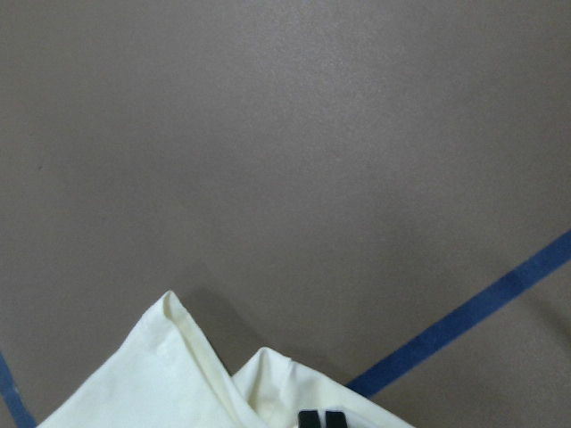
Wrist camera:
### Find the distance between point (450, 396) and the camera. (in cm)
17.2 cm.

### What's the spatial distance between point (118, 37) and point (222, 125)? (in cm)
8.5 cm.

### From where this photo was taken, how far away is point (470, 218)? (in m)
0.183 m.

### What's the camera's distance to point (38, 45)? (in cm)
24.3 cm.

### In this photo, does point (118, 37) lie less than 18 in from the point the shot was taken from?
Yes.

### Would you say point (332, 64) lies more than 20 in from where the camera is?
No.

